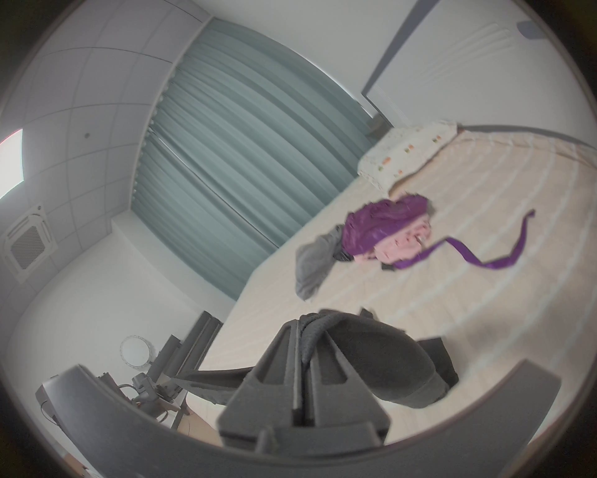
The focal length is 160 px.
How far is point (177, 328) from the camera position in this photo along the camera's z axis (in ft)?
6.690

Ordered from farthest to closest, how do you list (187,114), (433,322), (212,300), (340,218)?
(212,300)
(187,114)
(340,218)
(433,322)

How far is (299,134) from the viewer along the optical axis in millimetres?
1347

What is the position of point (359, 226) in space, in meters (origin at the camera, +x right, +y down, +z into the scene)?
(0.180, -0.039, 0.457)

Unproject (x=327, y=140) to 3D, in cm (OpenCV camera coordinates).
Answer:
(27.5, -90.9, 133.7)

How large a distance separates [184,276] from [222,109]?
100.16 inches

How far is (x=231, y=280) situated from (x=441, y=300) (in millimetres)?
2678

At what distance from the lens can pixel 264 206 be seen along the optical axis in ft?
5.743

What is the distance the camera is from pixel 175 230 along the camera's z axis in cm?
216.9

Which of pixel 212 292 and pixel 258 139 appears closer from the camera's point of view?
pixel 258 139

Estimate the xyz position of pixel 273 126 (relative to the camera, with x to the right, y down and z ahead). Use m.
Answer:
(-0.238, -1.070, 1.336)

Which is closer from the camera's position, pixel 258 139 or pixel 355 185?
pixel 355 185

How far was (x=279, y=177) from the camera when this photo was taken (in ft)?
5.165

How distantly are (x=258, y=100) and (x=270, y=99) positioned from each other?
0.123m

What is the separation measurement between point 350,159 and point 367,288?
1371mm

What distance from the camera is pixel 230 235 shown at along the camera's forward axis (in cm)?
201.5

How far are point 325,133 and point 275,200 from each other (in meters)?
0.842

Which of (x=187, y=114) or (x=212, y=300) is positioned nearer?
(x=187, y=114)

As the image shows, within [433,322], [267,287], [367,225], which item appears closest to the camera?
[433,322]

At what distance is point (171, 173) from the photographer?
5.598ft

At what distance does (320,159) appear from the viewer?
1.431 metres

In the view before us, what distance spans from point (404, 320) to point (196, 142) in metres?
2.222

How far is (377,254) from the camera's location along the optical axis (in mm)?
415
